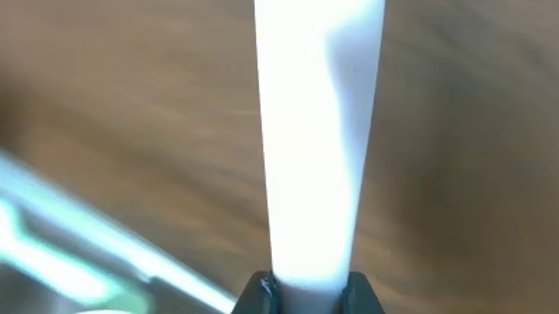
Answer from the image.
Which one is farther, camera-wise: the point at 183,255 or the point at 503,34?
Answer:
point at 503,34
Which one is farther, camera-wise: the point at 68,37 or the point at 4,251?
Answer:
point at 68,37
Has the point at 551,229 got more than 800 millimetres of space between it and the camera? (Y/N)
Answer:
N.
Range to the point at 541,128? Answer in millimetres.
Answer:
392
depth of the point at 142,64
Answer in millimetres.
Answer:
389
